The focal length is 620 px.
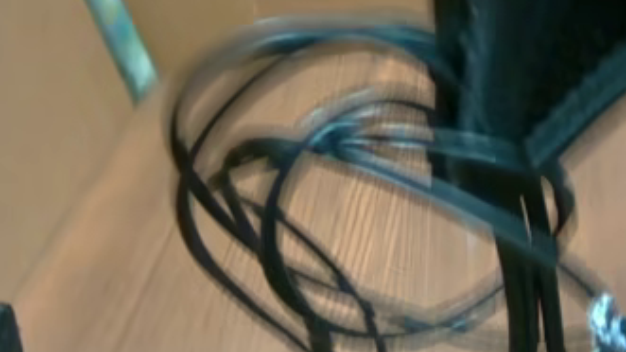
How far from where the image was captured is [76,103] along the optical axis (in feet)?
2.76

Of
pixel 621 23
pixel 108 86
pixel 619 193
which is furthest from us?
pixel 108 86

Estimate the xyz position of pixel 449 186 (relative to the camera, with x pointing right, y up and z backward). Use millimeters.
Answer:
(30, -2, -134)

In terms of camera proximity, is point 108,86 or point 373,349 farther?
point 108,86

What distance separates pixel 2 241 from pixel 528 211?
711 millimetres

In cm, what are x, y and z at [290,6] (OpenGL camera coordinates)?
(-3.3, 24.7, -87.9)

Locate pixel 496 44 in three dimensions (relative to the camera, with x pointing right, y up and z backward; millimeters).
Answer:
(37, 26, -122)

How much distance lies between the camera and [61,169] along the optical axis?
0.81m

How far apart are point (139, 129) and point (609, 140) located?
0.64m

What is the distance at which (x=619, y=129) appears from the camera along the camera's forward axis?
2.238 feet

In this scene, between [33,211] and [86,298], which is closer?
[86,298]

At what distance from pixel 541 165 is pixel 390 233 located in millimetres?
528

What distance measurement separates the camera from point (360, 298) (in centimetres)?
60.7

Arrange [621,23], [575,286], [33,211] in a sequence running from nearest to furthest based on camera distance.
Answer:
[621,23] → [575,286] → [33,211]

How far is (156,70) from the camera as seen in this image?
3.337ft

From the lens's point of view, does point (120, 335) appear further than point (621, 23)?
Yes

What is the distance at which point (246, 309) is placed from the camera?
632 mm

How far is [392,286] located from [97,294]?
33.2cm

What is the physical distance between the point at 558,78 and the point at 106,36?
0.88 meters

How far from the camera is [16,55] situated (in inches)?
29.04

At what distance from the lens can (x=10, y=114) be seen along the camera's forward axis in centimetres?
73.1

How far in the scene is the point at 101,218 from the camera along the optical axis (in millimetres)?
793

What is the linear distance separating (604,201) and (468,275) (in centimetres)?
16.1
